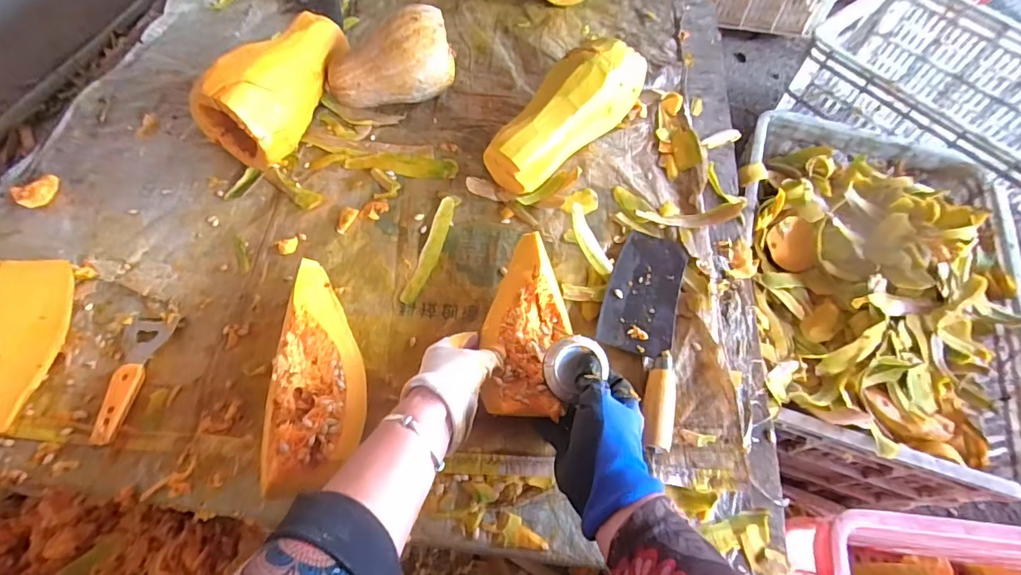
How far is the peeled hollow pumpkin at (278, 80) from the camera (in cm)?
65.7
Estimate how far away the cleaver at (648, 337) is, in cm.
54.6
